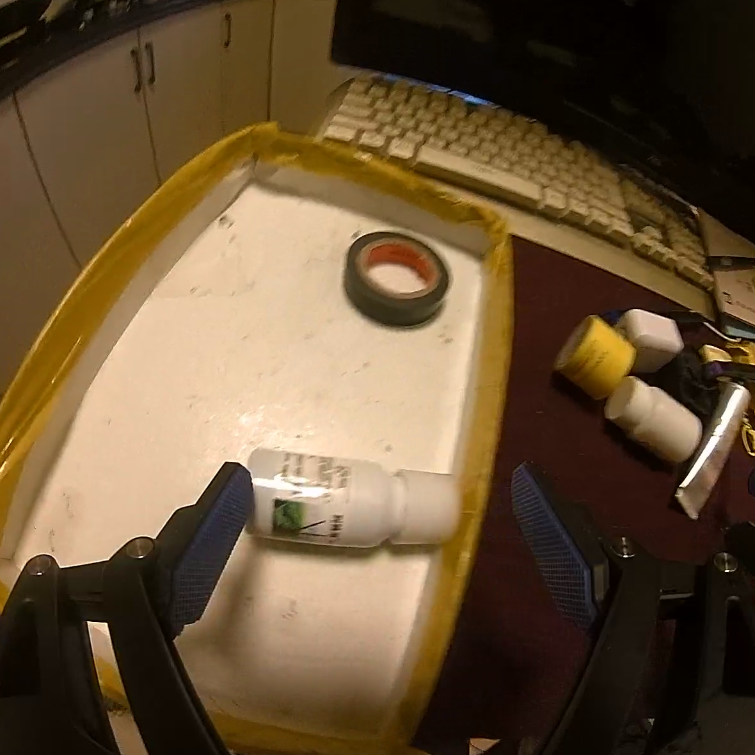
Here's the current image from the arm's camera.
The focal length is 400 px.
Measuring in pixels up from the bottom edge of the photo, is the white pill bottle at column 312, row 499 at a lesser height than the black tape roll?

Yes

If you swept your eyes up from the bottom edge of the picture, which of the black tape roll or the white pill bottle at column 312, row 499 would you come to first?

The white pill bottle

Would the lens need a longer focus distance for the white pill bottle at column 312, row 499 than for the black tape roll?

No

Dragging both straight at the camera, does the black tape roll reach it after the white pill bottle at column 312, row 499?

Yes

